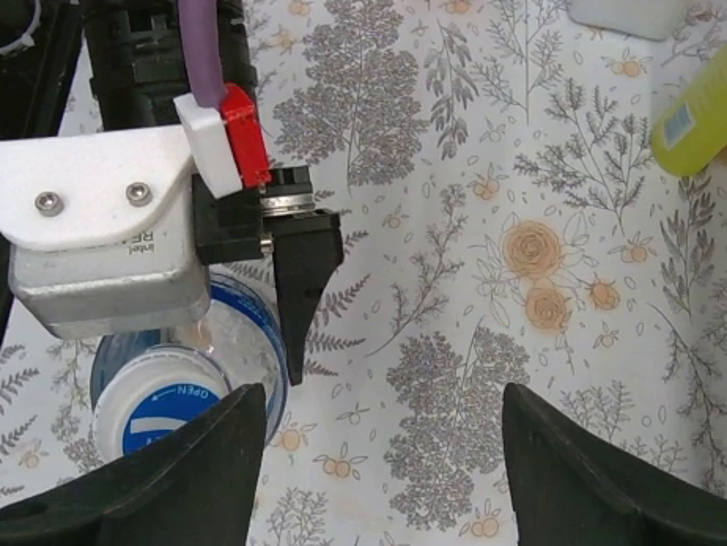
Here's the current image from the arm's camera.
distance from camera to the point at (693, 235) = 16.0 inches
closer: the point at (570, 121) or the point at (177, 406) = the point at (177, 406)
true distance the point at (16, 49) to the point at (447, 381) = 14.9 inches
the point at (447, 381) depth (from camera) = 15.2 inches
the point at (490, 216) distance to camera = 16.4 inches
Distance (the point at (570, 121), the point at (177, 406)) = 14.8 inches
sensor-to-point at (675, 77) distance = 17.4 inches
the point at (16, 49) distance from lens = 17.8 inches
